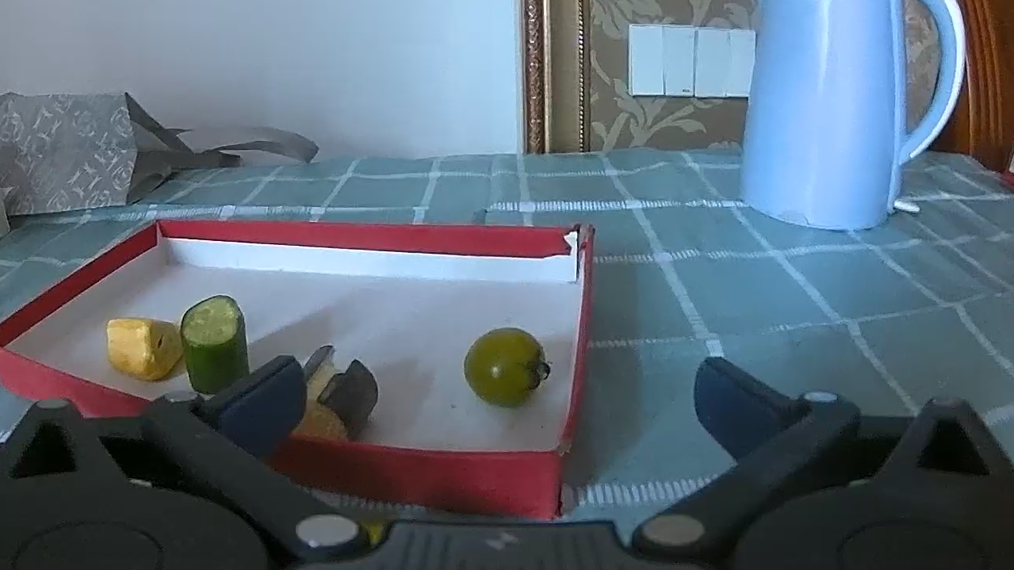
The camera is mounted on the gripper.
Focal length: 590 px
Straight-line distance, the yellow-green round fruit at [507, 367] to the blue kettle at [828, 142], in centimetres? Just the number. 34.7
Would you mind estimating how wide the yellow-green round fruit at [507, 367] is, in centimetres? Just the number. 3.3
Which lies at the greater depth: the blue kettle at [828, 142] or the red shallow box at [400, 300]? blue kettle
